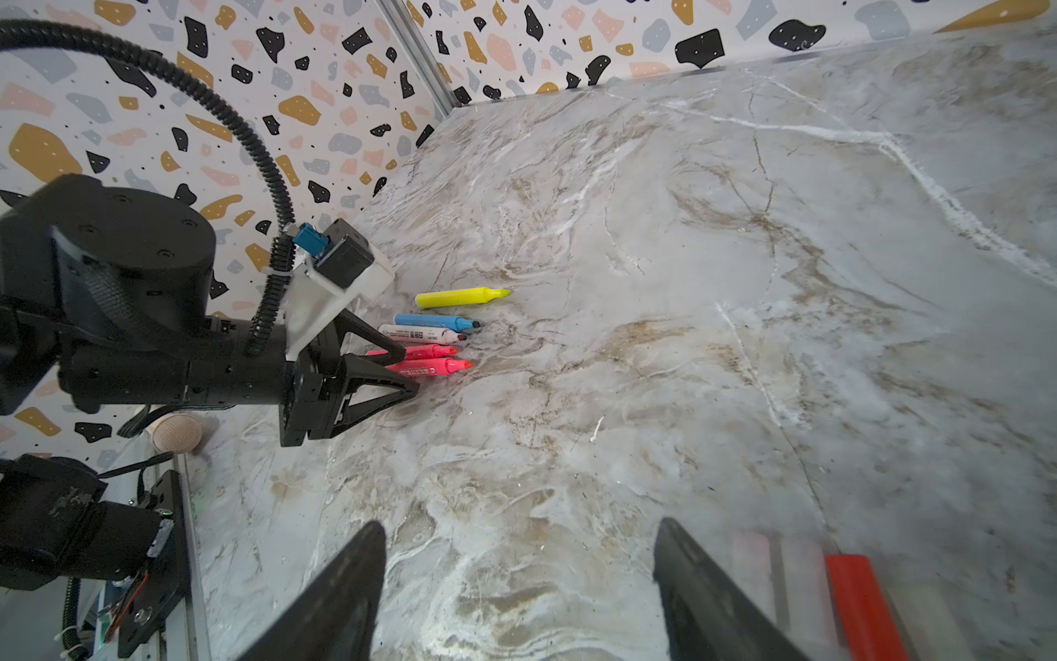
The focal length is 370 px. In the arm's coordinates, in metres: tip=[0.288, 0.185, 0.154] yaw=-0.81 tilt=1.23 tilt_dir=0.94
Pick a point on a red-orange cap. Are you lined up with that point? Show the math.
Red-orange cap: pixel (863, 606)
Where the gripper would land if lowered straight down: (643, 609)
Offset right in the image: about 0.089 m
Offset up in the image: about -0.004 m
Image right, in the arm's axes = (cos(yaw), sin(yaw)) = (cos(-0.81), sin(-0.81)) = (0.689, -0.724)
Image up, in the arm's axes = (-sin(yaw), cos(yaw)) = (0.724, 0.689)
Move = offset right * image right + offset up * image up = 0.089 * (0.689, -0.724) + (-0.004) * (0.724, 0.689) = (0.058, -0.067) m
Target = tip + move = (0.288, 0.185) + (0.058, -0.067) = (0.346, 0.118) m
Distance to move = sqrt(0.058^2 + (-0.067)^2) = 0.089 m
Lined up (within 0.02 m)? 0.089 >= 0.02, so no
